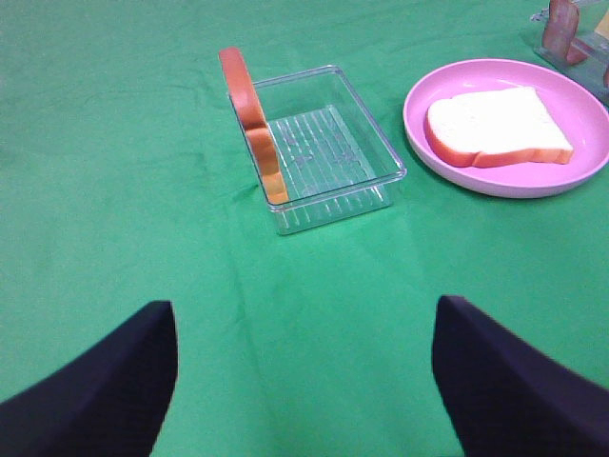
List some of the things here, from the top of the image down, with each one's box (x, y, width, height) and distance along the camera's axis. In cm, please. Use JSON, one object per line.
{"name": "clear plastic container", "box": [531, 0, 78, 107], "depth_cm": 57.4}
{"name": "pink plate", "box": [403, 59, 206, 139], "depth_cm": 51.2}
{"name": "clear plastic container", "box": [254, 66, 152, 168], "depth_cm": 50.7}
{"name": "bread slice", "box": [425, 87, 149, 81], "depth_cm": 49.7}

